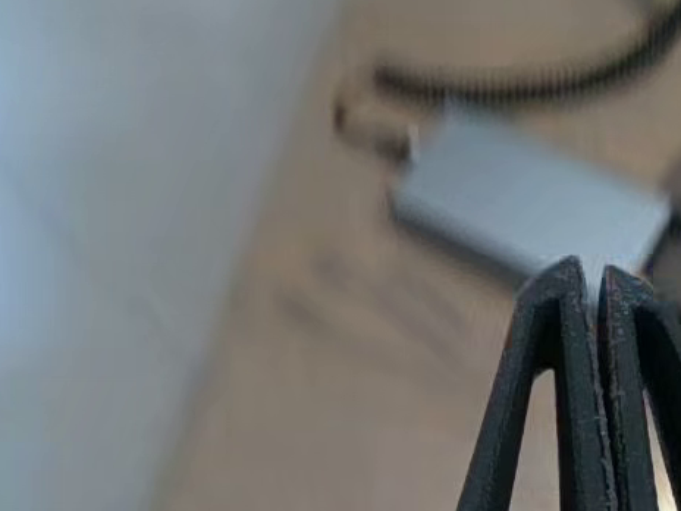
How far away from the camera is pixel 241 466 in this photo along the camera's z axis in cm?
83.7

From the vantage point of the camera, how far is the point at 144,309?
751 mm

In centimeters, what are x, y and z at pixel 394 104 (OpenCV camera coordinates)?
(5.8, -15.3, 98.8)

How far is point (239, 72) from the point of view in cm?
83.9

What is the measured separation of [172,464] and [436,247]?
305 millimetres

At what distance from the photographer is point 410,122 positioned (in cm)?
97.5

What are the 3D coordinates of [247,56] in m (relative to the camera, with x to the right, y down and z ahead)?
(-0.073, -0.167, 0.845)

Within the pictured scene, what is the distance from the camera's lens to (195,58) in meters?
0.745

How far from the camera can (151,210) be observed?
0.733m

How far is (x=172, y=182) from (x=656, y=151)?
0.480 meters

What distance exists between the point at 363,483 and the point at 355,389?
0.284 feet

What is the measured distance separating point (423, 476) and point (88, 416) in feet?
0.884

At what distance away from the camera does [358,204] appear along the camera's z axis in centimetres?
94.1

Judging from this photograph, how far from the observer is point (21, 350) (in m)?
0.605

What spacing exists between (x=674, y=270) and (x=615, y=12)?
12.58 inches

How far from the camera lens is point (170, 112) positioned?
72.7 cm

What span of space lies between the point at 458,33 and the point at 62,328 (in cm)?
56.7

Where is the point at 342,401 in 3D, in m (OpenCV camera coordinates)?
(0.005, 0.127, 0.848)
